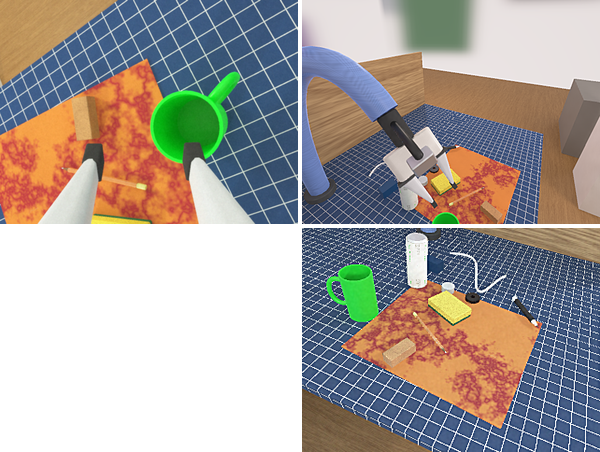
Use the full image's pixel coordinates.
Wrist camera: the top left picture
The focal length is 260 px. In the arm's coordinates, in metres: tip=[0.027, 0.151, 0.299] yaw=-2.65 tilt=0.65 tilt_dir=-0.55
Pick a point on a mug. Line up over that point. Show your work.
Mug: at (191, 119)
Where the gripper would land if lowered straight down: (196, 128)
Offset right in the picture ≈ -0.006 m
Offset up in the picture ≈ 0.011 m
Picture right, in the arm's axes = (cos(yaw), sin(yaw)) = (cos(-2.65), sin(-2.65)) = (-0.882, -0.472)
Picture up, in the arm's axes = (-sin(yaw), cos(yaw)) = (0.472, -0.882)
Move = offset right × picture right + offset up × picture up = -0.006 × (-0.882, -0.472) + 0.011 × (0.472, -0.882) = (0.010, -0.007) m
New position = tip + move = (0.027, 0.151) + (0.010, -0.007) = (0.037, 0.144) m
Distance to move = √(0.010² + (-0.007)²) = 0.012 m
Lined up to begin with (within 0.02 m)? 0.012 < 0.02, so yes
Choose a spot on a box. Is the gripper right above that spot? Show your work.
Box: at (85, 118)
Where the gripper would land if lowered straight down: (196, 128)
Offset right in the picture ≈ -0.156 m
Offset up in the picture ≈ 0.014 m
Picture right, in the arm's axes = (cos(yaw), sin(yaw)) = (cos(-2.65), sin(-2.65)) = (-0.882, -0.472)
Picture up, in the arm's axes = (-sin(yaw), cos(yaw)) = (0.472, -0.882)
Move = offset right × picture right + offset up × picture up = -0.156 × (-0.882, -0.472) + 0.014 × (0.472, -0.882) = (0.144, 0.061) m
New position = tip + move = (0.027, 0.151) + (0.144, 0.061) = (0.171, 0.212) m
Distance to move = √(0.144² + 0.061²) = 0.156 m
Lined up (within 0.02 m)? 0.156 ≥ 0.02, so no
